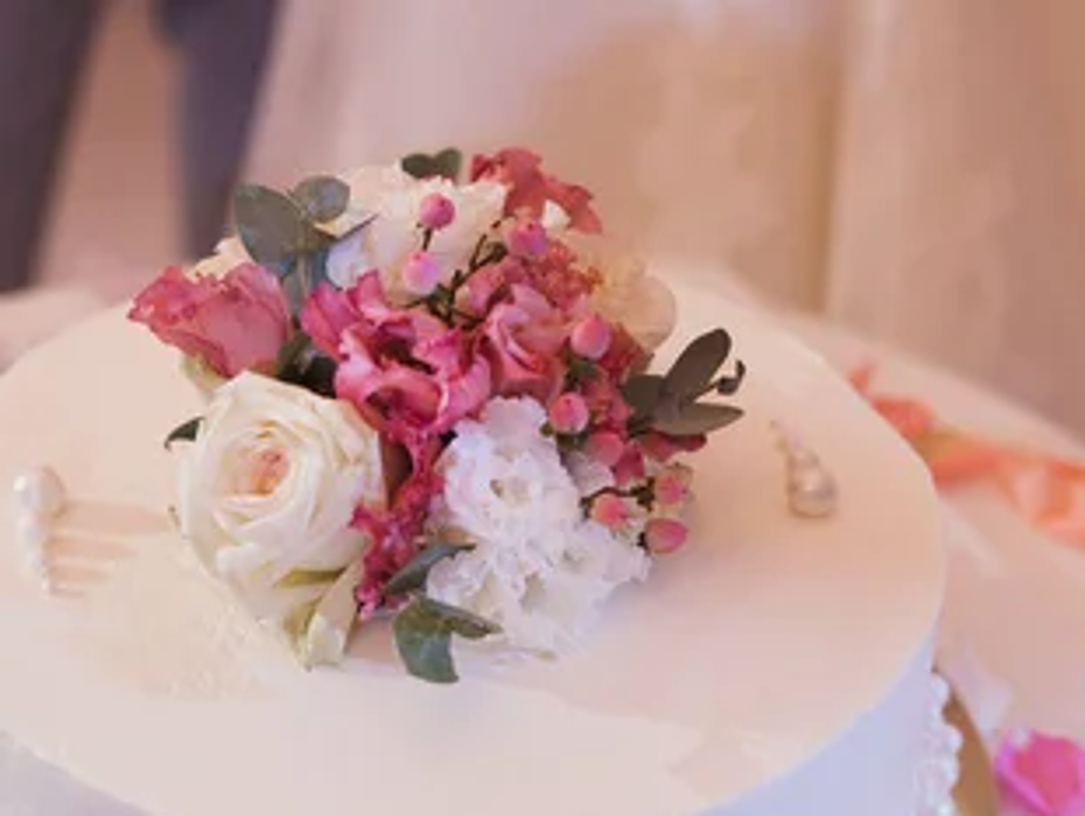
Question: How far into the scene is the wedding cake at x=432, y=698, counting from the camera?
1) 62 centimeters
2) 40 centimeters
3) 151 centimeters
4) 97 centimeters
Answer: 4) 97 centimeters

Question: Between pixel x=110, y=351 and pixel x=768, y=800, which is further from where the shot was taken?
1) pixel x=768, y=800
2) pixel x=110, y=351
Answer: 2) pixel x=110, y=351

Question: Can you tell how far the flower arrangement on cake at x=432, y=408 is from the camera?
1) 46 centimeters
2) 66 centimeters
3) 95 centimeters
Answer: 3) 95 centimeters

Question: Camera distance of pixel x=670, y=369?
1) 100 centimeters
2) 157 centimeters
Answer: 1) 100 centimeters

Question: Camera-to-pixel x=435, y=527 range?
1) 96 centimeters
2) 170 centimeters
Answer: 1) 96 centimeters

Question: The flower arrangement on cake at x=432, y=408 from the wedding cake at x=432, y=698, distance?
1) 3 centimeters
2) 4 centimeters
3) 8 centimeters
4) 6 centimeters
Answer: 3) 8 centimeters

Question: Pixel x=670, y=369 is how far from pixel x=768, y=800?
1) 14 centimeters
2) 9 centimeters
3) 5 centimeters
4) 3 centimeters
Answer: 1) 14 centimeters

